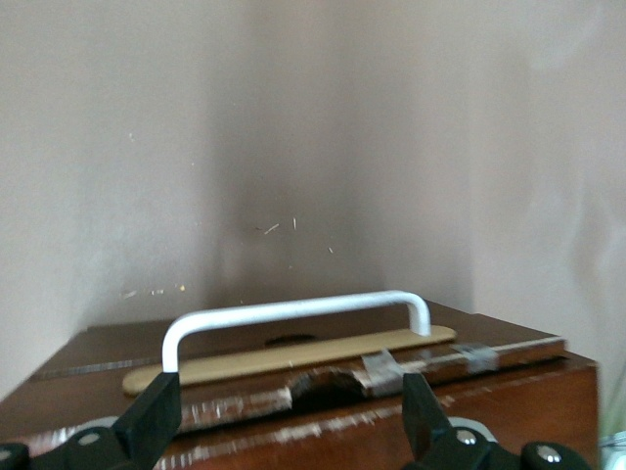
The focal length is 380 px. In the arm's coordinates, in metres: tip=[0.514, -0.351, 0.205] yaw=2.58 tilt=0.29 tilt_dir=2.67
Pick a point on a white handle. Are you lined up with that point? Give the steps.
White handle: pixel (202, 320)
Where the gripper would land: (242, 291)
Offset right in the picture ≈ -0.037 m
Offset up in the picture ≈ 0.013 m, after correcting for the viewing angle (in raw pixels, the point is below the landing spot)
Picture right, in the arm's axes = (cos(yaw), sin(yaw)) = (cos(2.58), sin(2.58)) = (-0.846, 0.533)
Picture up, in the arm's axes = (-sin(yaw), cos(yaw)) = (-0.533, -0.846)
Move = offset right * picture right + offset up * picture up = -0.037 * (-0.846, 0.533) + 0.013 * (-0.533, -0.846) = (0.024, -0.031) m
Goal = tip + move = (0.514, -0.351) + (0.024, -0.031) = (0.538, -0.382) m
Distance to move = sqrt(0.024^2 + (-0.031)^2) = 0.039 m
Lined up (within 0.02 m)? 0.039 >= 0.02, so no
